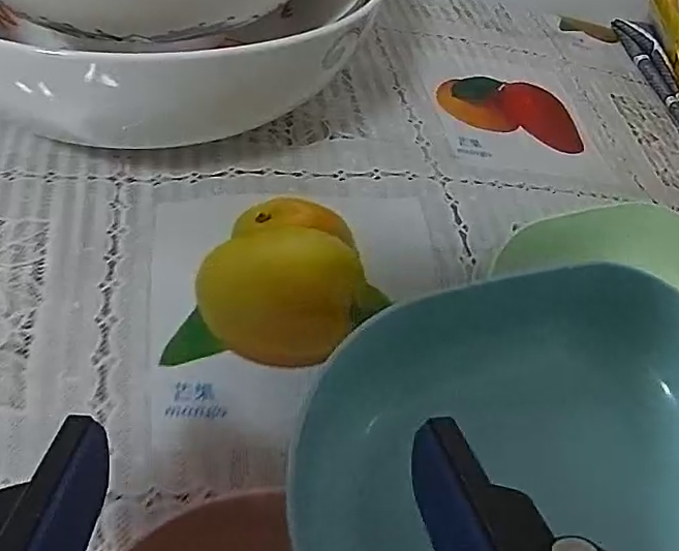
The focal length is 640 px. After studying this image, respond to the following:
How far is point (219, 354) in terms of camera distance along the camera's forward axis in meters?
0.183

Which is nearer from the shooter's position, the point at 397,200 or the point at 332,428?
the point at 332,428

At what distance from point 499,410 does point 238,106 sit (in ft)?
0.396

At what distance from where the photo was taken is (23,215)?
198mm

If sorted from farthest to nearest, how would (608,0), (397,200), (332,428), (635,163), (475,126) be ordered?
(608,0) → (635,163) → (475,126) → (397,200) → (332,428)

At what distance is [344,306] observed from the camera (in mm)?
204

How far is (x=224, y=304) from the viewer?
0.628 feet

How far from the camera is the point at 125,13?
0.565ft

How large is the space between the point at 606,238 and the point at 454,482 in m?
0.171

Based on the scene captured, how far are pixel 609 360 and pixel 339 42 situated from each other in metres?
0.126

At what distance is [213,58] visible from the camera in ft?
0.543

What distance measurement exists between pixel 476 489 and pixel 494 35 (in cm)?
31.9

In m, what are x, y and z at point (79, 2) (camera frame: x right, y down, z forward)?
(-0.076, -0.083, 0.167)

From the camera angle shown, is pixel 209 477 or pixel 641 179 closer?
pixel 209 477

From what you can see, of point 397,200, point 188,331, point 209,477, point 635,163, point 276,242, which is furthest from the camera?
point 635,163

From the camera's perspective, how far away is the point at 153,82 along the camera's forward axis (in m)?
0.169

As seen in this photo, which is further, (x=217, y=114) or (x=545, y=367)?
(x=217, y=114)

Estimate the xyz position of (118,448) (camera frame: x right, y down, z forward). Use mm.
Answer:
(-59, 47, 162)

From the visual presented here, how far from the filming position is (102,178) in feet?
0.711

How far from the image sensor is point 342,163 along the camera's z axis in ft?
0.806

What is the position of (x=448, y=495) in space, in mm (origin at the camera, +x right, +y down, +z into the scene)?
(18, 34, 95)

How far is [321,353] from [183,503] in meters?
0.063

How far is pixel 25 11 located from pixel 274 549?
17.7 cm
